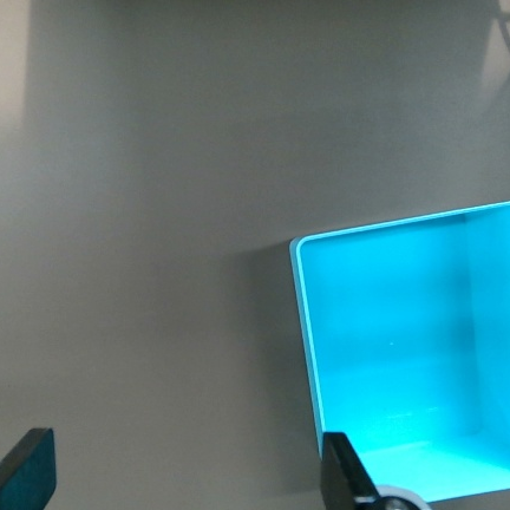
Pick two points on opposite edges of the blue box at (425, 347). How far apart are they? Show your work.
Physical size ≈ 31.3 cm
Edge pixels: (407, 219), (447, 497)
Apparent size = √((447 − 407)² + (497 − 219)²) = 281 px
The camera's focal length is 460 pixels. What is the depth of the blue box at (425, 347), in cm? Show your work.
Distance from the camera = focal length × physical size ÷ apparent size = 460 × 31.3 ÷ 281 = 51.2 cm
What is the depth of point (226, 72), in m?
0.513
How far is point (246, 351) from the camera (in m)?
0.552
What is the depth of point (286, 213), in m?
0.534
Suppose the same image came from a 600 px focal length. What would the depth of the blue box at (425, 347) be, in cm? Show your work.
Distance from the camera = focal length × physical size ÷ apparent size = 600 × 31.3 ÷ 281 = 66.8 cm
